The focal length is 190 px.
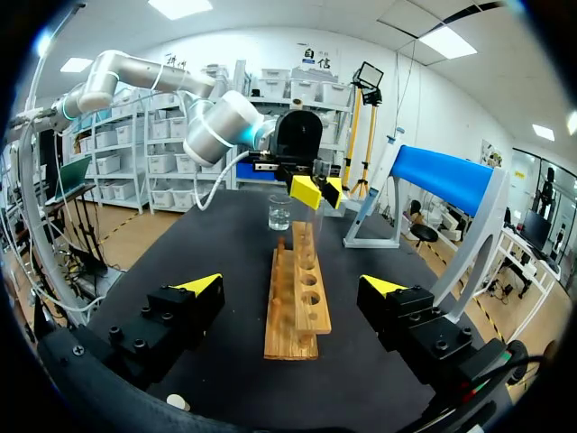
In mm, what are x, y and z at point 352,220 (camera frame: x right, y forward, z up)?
(199, 613, -29)

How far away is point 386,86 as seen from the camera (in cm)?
195.9

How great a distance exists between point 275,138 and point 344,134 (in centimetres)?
190.9

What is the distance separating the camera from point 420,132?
7.240ft

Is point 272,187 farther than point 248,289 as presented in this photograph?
Yes

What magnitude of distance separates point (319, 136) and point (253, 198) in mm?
512

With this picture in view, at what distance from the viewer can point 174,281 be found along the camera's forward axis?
0.28m

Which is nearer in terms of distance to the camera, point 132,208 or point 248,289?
point 248,289

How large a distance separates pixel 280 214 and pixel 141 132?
273.6 cm

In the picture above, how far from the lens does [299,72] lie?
1920 mm

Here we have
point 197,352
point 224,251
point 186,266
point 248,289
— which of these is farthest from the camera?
point 224,251

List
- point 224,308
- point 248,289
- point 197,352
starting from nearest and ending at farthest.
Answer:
point 197,352, point 224,308, point 248,289

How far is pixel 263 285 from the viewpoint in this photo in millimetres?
319

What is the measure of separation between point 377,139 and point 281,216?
2.33 m

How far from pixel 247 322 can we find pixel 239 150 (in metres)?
2.06

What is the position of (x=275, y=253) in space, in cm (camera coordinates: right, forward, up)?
(-3.6, 39.5, -8.9)

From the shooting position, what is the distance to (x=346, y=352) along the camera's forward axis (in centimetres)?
20.0

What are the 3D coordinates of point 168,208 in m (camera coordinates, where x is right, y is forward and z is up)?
(-1.548, 2.012, 0.036)

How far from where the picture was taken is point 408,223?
2060 mm

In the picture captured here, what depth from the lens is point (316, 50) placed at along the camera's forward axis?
1793 mm

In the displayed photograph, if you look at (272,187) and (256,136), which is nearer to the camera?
(256,136)

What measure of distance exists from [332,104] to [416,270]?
177.0cm

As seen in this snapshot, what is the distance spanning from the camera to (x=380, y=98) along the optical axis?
5.170 ft
